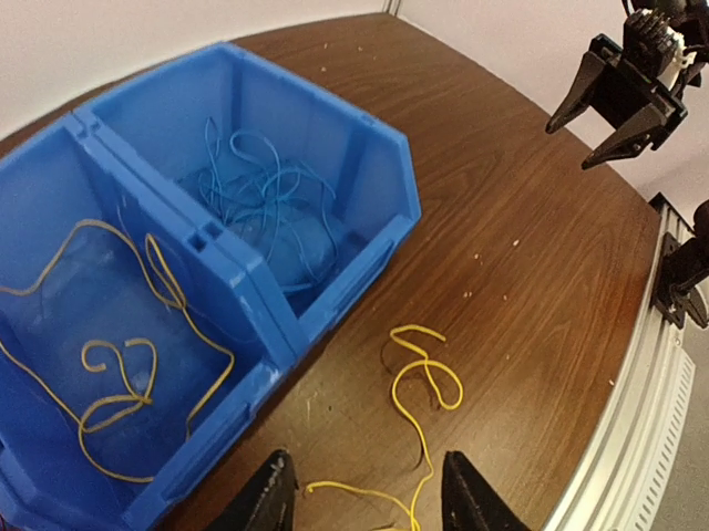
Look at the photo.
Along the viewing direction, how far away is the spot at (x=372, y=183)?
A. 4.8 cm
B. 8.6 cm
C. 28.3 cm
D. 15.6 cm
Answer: C. 28.3 cm
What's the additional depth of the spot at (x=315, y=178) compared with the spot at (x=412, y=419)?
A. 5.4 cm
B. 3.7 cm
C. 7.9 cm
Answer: A. 5.4 cm
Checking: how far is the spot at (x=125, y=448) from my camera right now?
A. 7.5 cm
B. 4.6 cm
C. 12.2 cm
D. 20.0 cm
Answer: D. 20.0 cm
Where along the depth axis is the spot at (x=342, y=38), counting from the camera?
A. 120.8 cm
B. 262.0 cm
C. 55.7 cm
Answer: C. 55.7 cm
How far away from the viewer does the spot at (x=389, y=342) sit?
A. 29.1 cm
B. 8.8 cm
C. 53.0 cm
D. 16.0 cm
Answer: A. 29.1 cm
